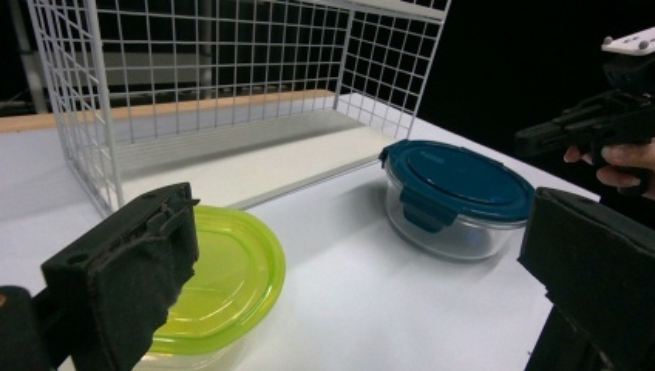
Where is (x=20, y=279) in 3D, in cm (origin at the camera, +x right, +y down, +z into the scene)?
(-20.1, 6.1, 21.8)

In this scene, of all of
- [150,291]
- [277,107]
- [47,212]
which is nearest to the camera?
[150,291]

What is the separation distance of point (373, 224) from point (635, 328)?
0.281 metres

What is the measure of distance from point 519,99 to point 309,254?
1.084 metres

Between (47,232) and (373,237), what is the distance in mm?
269

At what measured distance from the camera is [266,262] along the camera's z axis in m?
0.188

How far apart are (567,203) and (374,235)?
0.834ft

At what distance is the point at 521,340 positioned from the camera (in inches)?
9.81

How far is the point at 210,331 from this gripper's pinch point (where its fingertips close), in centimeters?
8.9

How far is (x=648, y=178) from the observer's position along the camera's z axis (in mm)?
345

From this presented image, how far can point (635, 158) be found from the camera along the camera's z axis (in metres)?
0.330

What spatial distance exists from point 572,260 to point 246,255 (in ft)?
0.515

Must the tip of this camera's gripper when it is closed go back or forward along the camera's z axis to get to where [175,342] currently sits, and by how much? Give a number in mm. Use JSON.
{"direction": "forward", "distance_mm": 25}

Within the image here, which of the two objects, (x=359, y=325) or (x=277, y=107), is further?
(x=277, y=107)

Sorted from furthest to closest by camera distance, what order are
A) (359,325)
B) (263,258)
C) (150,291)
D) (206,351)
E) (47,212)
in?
1. (47,212)
2. (359,325)
3. (263,258)
4. (206,351)
5. (150,291)

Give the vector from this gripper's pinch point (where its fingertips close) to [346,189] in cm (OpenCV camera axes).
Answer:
(1.3, -0.3, 28.2)

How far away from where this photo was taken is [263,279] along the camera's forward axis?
177mm

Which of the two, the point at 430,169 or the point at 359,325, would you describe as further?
the point at 430,169

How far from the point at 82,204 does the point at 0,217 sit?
5.2cm

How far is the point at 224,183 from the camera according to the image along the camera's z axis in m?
0.334

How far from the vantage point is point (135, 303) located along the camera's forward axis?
6.3 cm

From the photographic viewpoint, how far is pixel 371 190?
402mm

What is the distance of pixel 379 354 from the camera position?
8.61 inches

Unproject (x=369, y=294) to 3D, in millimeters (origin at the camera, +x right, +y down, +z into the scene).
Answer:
(33, 85, 262)

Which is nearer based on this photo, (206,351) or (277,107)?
(206,351)

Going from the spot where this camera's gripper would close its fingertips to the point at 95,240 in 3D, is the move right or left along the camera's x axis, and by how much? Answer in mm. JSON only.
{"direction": "left", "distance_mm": 51}

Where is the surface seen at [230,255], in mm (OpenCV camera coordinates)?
(-55, 40, 191)
